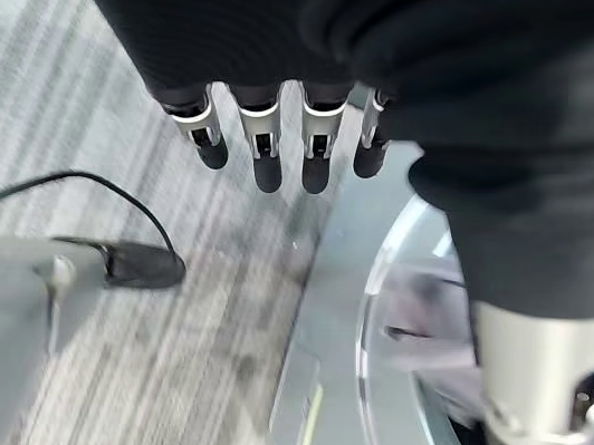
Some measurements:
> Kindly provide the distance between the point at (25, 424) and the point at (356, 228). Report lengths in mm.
The distance is about 538 millimetres.
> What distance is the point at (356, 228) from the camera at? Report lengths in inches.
Maybe 21.4 inches.
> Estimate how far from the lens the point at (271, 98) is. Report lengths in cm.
Close to 13.0 centimetres.
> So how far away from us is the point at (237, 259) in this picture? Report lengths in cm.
I'd estimate 56.5 centimetres.
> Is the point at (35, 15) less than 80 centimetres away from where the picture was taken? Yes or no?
yes
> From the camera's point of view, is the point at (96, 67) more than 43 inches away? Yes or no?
no
